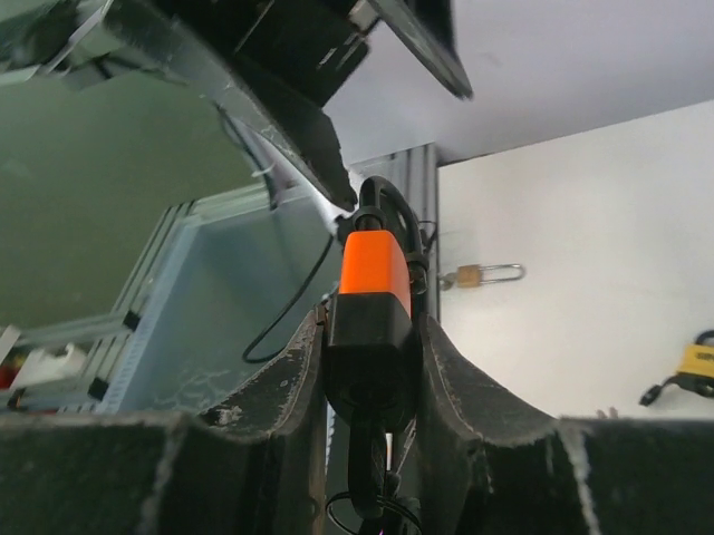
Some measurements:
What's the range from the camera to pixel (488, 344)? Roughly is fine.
about 0.53 m
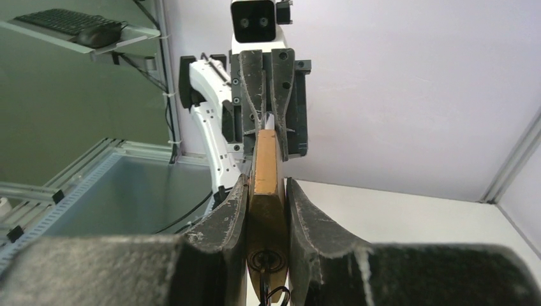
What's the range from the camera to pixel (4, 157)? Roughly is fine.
about 1.43 m
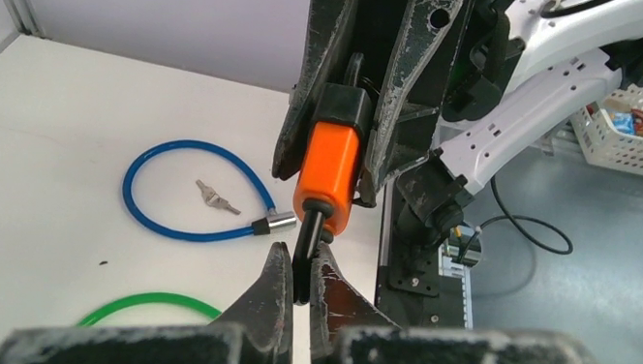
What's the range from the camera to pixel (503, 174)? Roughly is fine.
about 0.73 m
